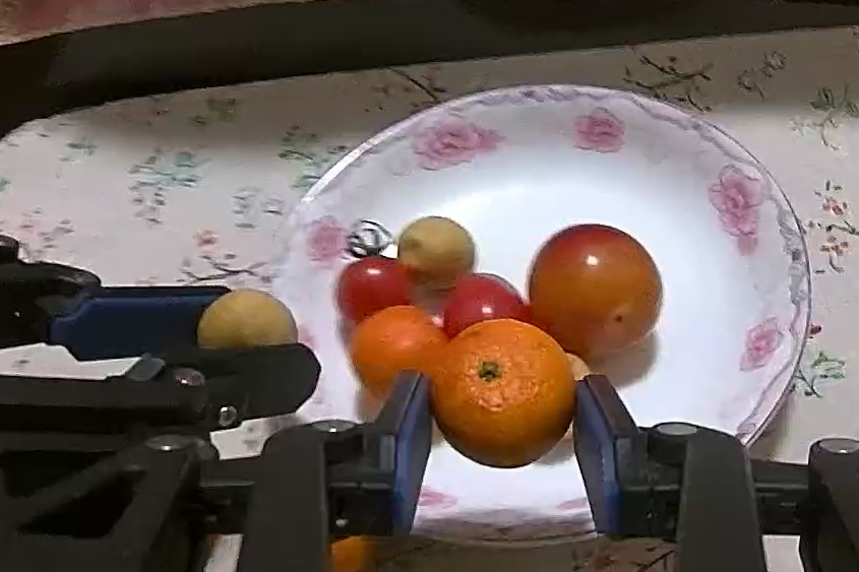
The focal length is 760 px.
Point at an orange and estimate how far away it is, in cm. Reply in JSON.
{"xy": [504, 388], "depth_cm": 13.4}
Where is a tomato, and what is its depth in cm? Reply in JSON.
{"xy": [482, 297], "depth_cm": 23.4}
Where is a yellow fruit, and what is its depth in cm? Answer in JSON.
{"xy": [245, 319], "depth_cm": 18.3}
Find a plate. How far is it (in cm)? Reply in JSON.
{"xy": [516, 164], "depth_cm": 30.1}
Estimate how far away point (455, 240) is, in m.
0.261
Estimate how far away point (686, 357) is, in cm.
23.7
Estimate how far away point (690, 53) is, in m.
0.322
